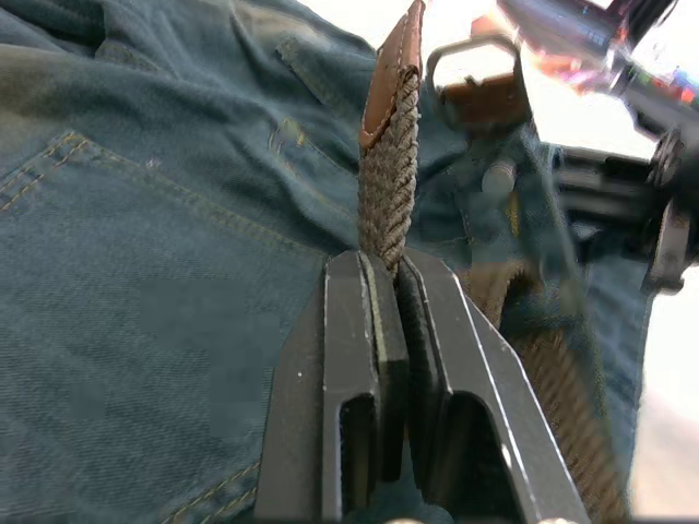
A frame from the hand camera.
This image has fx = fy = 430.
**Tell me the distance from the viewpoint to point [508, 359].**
64 millimeters

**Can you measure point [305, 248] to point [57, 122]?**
122 millimeters

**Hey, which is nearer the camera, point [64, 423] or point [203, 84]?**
point [64, 423]

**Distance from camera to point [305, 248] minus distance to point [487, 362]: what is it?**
130 millimeters

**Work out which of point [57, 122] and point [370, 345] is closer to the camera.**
point [370, 345]

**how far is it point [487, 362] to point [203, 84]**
233 millimeters

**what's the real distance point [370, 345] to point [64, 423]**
109 millimeters

